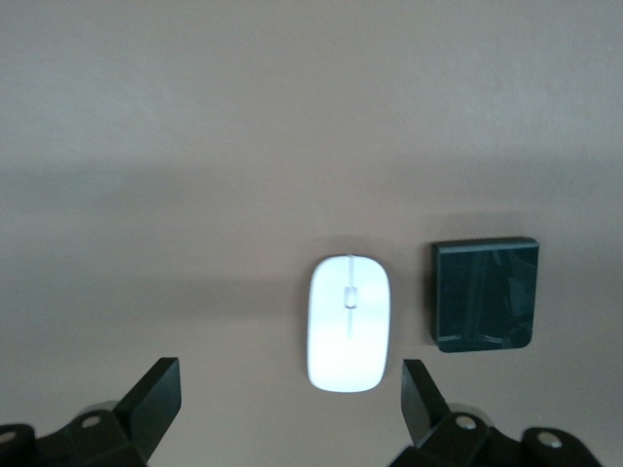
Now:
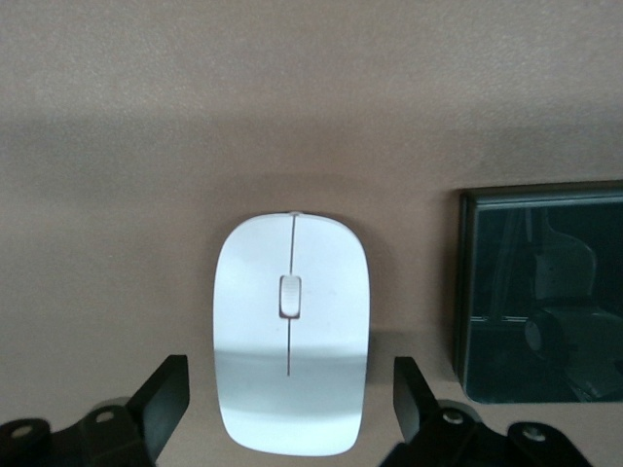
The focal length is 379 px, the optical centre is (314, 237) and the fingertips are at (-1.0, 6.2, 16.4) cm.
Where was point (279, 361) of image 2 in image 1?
[343, 332]
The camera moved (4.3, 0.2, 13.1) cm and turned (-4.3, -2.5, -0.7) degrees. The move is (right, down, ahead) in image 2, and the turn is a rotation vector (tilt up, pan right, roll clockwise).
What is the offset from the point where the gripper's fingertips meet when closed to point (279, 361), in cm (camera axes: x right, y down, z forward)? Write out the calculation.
Same point in image 1: (343, 332)
Lens distortion: small
Corrected for the turn = (343, 332) rotated by (4.3, 2.5, 0.7) degrees = (358, 303)
Disparity in x = 358 − 279 = 79 px
Pixels from centre = 358 − 314 = 44 px
Depth = (focal length × move right − pixels from centre × move ahead) / disparity = (379 × 4.3 − 44 × 13.1) / 79 = (1629.7 − 576.4) / 79 = 1053.3 / 79 = 13.3 cm
Right of the camera = (x − centre x) × depth / focal length = (279 − 314) × 13.3 / 379 = -1.2 cm
Down from the camera = (y − centre y) × depth / focal length = (361 − 237) × 13.3 / 379 = 4.4 cm
Offset = (right, down, depth) − fingertips = (-1.2, 4.4, 13.3) − (-1.0, 6.2, 16.4) = (-0.2, -1.8, -3.1) cm
Would the fingertips close on that exact spot? no
